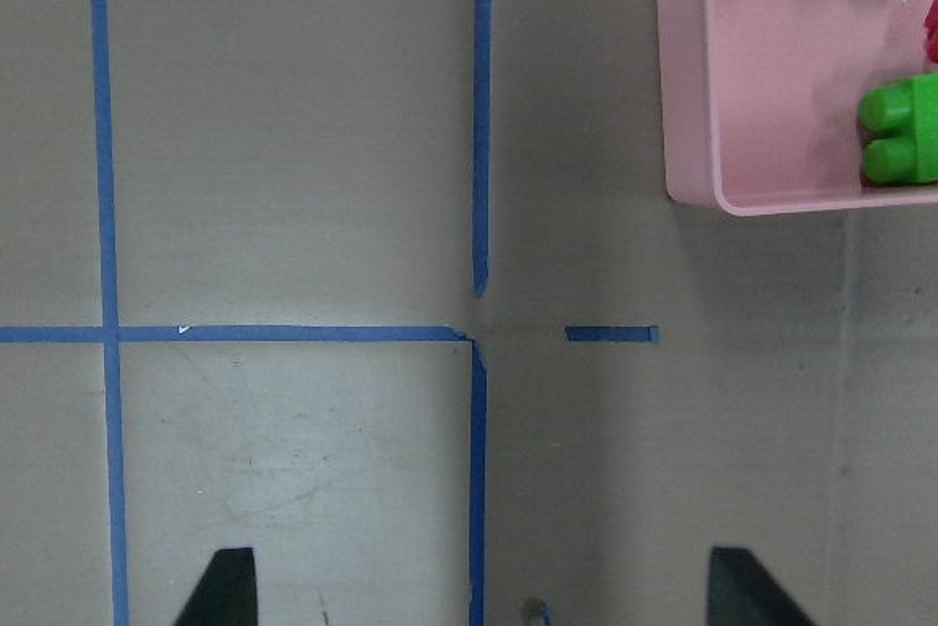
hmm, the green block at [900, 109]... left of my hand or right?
Should be right.
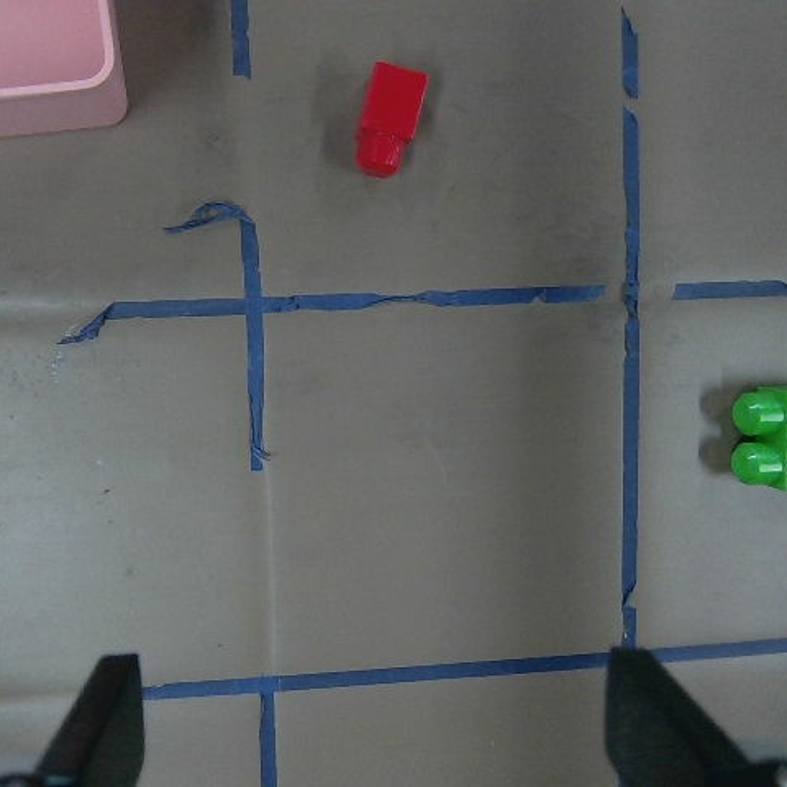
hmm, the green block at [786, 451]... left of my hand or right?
Should be right.
